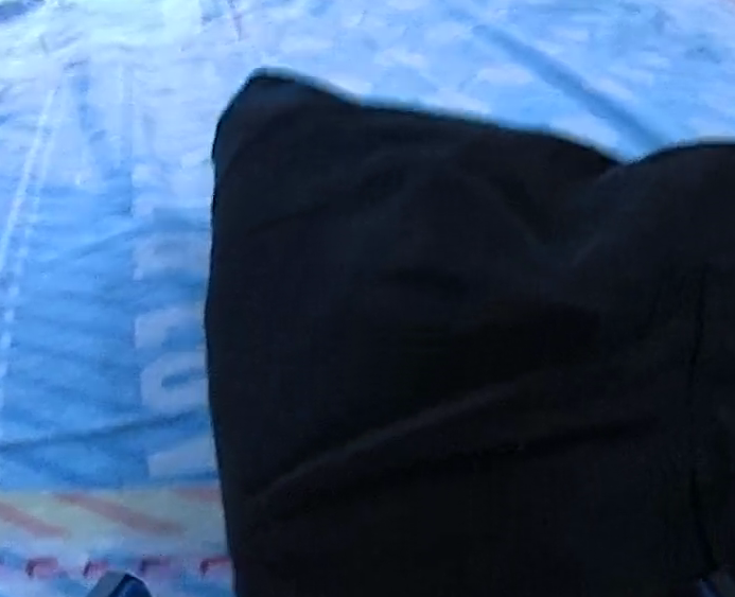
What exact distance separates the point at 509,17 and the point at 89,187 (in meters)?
0.310

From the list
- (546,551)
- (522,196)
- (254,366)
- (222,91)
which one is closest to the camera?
(546,551)

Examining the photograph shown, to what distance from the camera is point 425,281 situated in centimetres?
12.3

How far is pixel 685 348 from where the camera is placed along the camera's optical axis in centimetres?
12.0

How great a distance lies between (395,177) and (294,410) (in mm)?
59

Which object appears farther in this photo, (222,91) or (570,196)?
(222,91)

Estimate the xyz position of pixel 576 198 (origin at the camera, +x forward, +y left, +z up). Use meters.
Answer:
(0.150, -0.050, 0.025)

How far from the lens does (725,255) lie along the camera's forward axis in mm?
129

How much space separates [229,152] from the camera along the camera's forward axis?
0.167 metres

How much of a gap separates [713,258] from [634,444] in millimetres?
49

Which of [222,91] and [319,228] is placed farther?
[222,91]

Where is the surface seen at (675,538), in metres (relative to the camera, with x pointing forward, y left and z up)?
(0.102, -0.056, -0.042)

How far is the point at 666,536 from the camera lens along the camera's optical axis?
102 millimetres

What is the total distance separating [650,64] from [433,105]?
0.181 meters

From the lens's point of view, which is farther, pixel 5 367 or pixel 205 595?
pixel 5 367

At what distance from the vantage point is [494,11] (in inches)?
16.59

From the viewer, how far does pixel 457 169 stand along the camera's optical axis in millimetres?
146

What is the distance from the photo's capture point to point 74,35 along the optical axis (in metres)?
0.391

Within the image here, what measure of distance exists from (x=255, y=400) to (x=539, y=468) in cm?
5.5

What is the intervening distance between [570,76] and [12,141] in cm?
28.5

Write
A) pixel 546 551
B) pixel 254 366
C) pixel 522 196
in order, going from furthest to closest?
pixel 522 196, pixel 254 366, pixel 546 551

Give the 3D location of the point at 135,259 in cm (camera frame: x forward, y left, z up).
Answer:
(19.2, 7.2, 1.4)

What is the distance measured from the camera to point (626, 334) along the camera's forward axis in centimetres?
12.0
